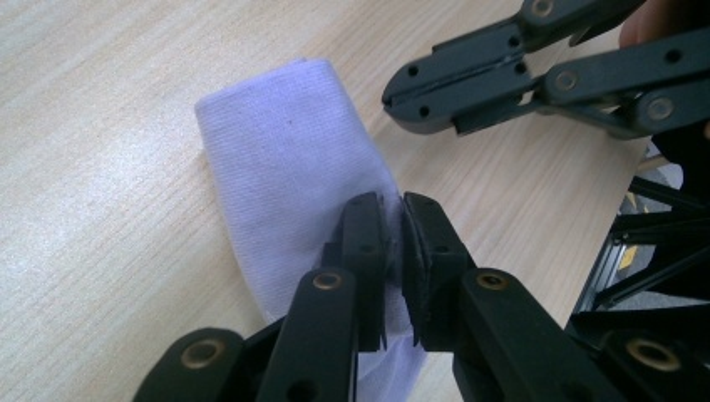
Checking: how far is the cloth at column 285, row 143 from my camera right now? Reply in plain English. Answer: The depth is 9.4 centimeters.
the depth at point column 136, row 94? Reply in plain English. Answer: It's about 10.5 centimeters away.
What is the distance between the camera and point column 74, row 335? Reply in plain English. Answer: About 9.2 centimeters.
I'm wondering how far the cloth at column 285, row 143 is from point column 81, row 257. Reply in plain English. Answer: About 6.2 centimeters apart.
Quick sanity check: point column 571, row 72 more than 4 centimeters out from the camera? Answer: Yep
i need the depth for point column 81, row 257
Reply in plain English. Answer: Roughly 9.5 centimeters from the viewpoint.
the depth at point column 481, row 230? Reply in plain English. Answer: Point column 481, row 230 sits about 15.4 centimeters away.
Guess how far point column 69, row 151 is from the lens. Reply in plain English. Answer: About 9.7 centimeters.
